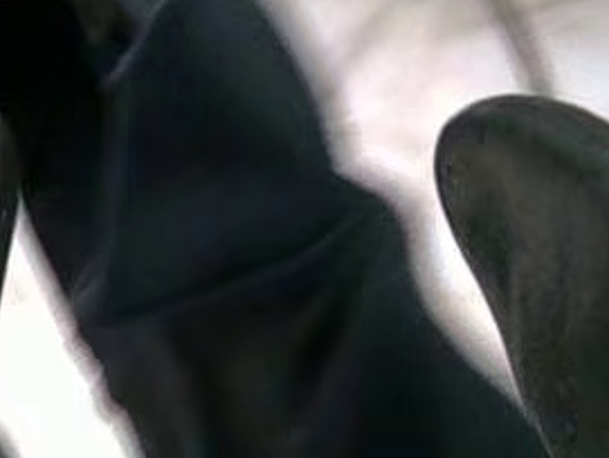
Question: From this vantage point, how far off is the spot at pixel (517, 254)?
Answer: 9.1 centimetres

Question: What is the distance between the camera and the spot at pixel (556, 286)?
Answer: 8.4 centimetres

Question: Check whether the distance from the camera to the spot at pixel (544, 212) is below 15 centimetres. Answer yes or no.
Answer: yes

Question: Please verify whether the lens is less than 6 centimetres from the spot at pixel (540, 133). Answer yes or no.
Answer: no

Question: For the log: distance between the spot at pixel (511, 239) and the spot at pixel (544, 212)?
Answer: 0.7 centimetres

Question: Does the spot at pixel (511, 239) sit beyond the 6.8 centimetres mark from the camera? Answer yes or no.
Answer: yes

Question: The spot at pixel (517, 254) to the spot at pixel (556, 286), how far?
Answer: 0.8 centimetres

